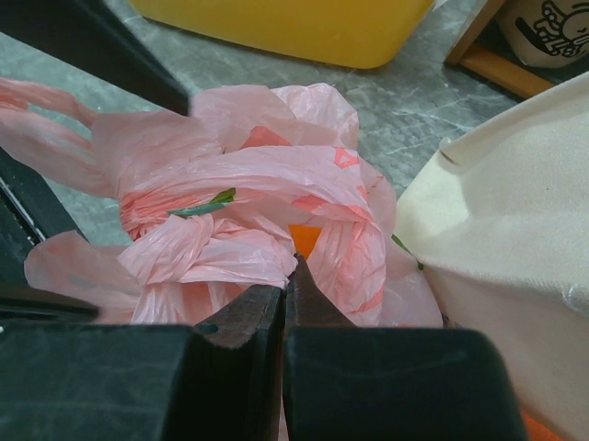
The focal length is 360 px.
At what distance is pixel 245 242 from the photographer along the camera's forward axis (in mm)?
114

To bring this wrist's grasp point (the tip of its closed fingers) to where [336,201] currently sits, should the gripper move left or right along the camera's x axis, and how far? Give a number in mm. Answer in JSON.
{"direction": "right", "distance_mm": 18}

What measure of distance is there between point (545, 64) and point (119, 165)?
0.366 metres

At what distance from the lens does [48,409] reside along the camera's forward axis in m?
0.030

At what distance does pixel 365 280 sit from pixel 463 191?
19.3 cm

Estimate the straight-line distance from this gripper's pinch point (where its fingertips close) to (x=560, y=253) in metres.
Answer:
0.117

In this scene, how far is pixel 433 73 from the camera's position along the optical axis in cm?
35.3

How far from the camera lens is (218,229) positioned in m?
0.118

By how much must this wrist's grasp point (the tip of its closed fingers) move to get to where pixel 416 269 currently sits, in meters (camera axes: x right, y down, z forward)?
(0.076, 0.013, 0.072)

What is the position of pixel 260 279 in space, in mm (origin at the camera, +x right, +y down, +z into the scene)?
(-12, 18, 109)

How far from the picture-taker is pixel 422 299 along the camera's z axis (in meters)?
0.223

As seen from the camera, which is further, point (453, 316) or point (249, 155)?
point (453, 316)

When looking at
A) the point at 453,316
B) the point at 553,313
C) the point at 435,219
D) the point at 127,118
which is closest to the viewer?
the point at 553,313

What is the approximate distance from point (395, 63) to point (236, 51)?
15.6 cm

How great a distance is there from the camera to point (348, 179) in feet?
0.484

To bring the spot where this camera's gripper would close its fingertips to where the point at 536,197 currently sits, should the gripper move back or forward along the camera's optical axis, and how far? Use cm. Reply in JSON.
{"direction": "forward", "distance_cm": 5.1}

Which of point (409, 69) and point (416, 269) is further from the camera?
point (409, 69)

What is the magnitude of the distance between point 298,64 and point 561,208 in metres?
0.262

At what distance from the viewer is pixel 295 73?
0.352m

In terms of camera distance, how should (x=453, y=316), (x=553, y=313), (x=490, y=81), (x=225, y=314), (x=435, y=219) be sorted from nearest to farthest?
(x=225, y=314), (x=553, y=313), (x=453, y=316), (x=435, y=219), (x=490, y=81)

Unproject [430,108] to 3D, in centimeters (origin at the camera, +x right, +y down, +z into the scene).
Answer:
(12.5, -10.6, 34.8)

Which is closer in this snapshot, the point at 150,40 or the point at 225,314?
the point at 225,314

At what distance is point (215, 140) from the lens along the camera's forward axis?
0.152 metres

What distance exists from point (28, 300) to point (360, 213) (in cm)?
11.1

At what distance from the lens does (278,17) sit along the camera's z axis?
286 mm

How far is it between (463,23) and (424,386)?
0.420 meters

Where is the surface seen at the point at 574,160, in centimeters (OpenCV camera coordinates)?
(13.7, -2.9, 17.9)
